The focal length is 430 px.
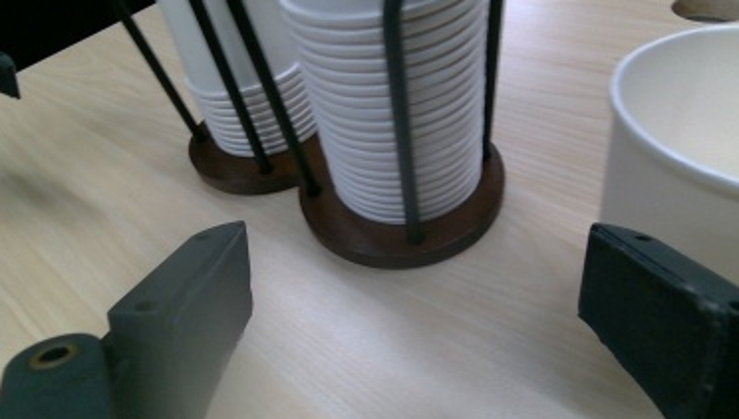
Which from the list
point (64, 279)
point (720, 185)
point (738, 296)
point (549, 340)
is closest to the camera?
point (738, 296)

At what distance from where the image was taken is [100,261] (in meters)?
0.235

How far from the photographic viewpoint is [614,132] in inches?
4.65

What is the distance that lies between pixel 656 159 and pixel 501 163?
0.117 m

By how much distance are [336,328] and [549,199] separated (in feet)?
0.392

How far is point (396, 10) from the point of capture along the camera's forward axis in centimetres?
11.7

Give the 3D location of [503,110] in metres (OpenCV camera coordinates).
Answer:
(0.083, -0.061, 0.265)

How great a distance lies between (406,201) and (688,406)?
0.383 ft

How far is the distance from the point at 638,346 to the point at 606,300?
11mm

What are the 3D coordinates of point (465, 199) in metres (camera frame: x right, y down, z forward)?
(0.046, -0.005, 0.204)

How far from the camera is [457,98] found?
0.163 meters

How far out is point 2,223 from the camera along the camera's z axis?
27.4 centimetres

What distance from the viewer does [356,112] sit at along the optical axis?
159mm

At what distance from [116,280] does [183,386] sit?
7.38 inches

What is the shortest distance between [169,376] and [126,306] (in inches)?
0.49

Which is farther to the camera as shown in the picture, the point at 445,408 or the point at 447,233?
the point at 447,233

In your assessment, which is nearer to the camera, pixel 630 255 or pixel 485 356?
pixel 630 255

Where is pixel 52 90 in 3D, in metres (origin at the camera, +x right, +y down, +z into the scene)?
(-0.294, -0.111, 0.404)

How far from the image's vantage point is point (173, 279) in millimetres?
72

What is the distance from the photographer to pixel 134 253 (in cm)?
23.5

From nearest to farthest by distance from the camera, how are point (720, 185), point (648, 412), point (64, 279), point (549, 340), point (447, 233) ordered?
point (720, 185) < point (648, 412) < point (549, 340) < point (447, 233) < point (64, 279)

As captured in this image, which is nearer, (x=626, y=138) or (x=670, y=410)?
(x=670, y=410)

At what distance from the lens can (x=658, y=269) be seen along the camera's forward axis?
0.074m
